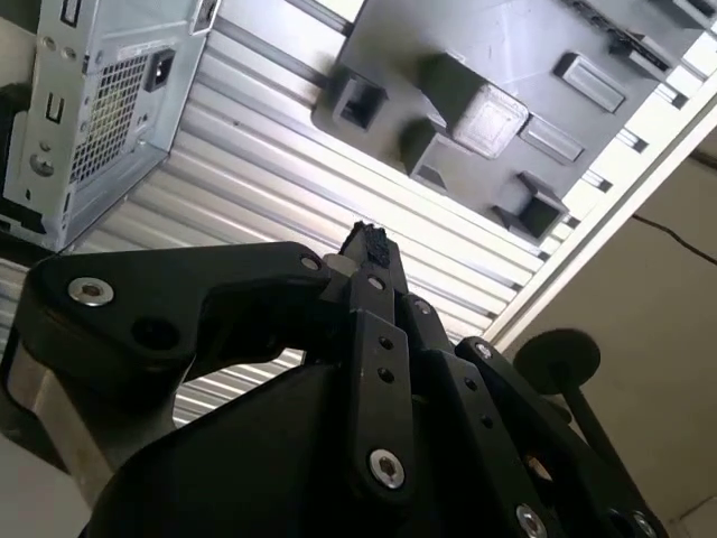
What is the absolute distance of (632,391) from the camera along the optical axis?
172.6cm

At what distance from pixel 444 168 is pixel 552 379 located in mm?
1501

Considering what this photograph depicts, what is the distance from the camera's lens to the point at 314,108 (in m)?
0.336

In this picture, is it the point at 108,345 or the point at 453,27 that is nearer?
the point at 108,345

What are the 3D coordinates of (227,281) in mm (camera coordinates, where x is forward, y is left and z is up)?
(88, 26, -3)

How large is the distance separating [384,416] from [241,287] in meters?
0.039

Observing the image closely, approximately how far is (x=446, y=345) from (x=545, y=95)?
11.32 inches

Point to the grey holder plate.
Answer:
[482,67]

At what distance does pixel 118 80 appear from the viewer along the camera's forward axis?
225 mm

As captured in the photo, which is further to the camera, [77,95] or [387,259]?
[77,95]

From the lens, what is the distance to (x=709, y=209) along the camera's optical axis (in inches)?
50.70

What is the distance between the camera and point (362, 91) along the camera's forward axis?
1.028 ft

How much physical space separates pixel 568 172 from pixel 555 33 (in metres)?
0.107

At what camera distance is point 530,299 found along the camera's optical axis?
17.58 inches

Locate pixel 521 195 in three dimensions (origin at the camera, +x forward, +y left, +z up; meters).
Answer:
(0.372, -0.138, 0.061)

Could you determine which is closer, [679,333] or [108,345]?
[108,345]

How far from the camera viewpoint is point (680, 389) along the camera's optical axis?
1732mm

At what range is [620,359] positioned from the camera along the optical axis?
1618mm
